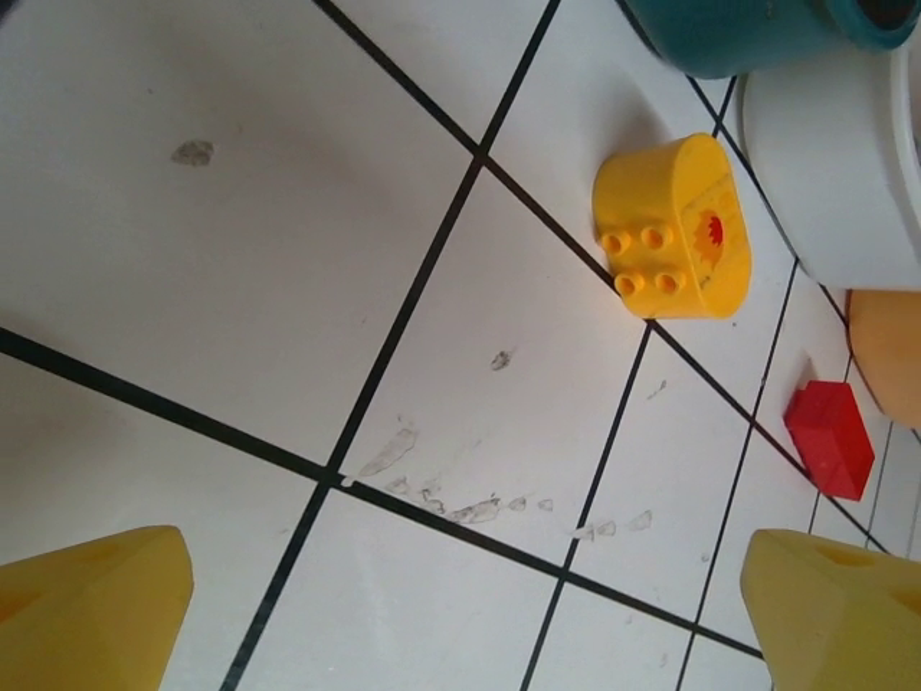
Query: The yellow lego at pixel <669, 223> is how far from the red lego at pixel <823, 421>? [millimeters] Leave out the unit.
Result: 176
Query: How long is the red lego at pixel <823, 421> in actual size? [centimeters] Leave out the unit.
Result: 6.9
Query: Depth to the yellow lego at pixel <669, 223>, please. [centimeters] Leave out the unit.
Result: 17.8
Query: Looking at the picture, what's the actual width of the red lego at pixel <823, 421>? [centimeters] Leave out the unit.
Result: 3.7
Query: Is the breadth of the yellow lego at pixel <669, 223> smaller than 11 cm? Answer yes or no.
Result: yes
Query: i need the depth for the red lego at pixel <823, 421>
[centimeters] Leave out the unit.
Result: 28.4
